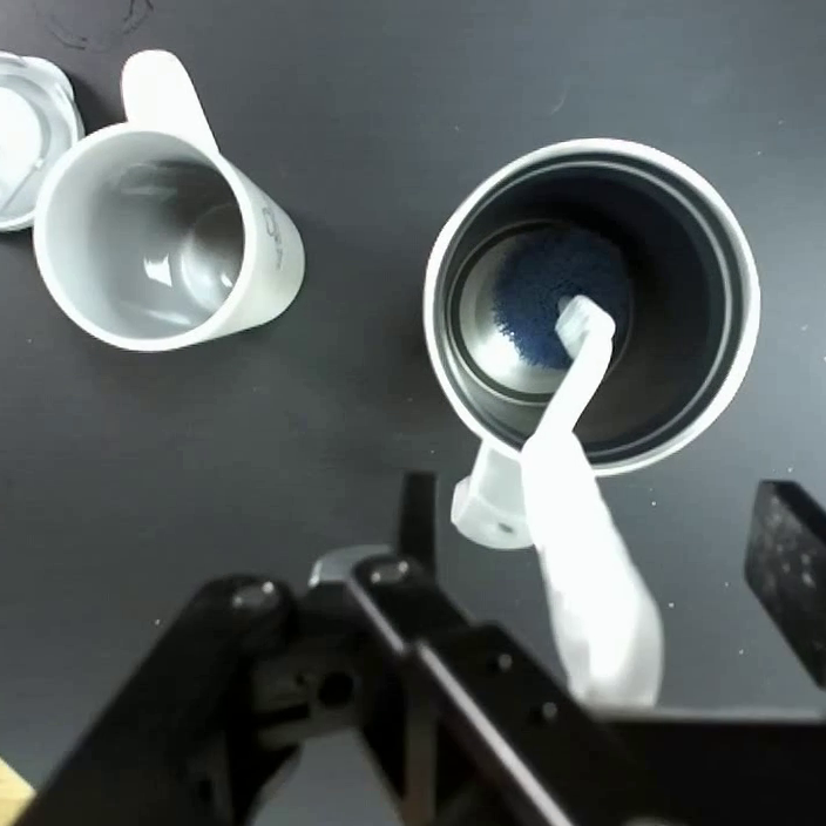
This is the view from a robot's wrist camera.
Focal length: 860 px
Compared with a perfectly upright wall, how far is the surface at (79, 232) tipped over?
About 3 degrees
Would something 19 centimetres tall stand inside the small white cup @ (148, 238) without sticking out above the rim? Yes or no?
No
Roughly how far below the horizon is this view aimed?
About 81 degrees
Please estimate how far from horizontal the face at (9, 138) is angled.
About 6 degrees
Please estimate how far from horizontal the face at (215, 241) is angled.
About 12 degrees
